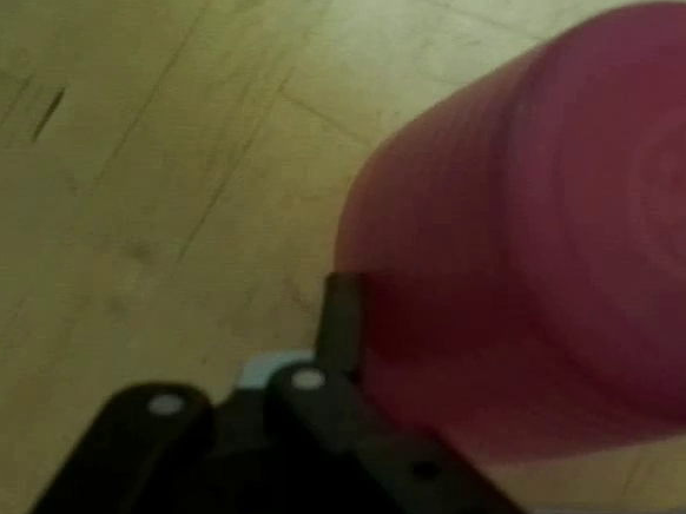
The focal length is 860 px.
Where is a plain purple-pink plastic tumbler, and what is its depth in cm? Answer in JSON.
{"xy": [614, 221], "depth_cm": 11.6}
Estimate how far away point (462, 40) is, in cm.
20.2
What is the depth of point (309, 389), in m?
0.12
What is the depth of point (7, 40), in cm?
18.5
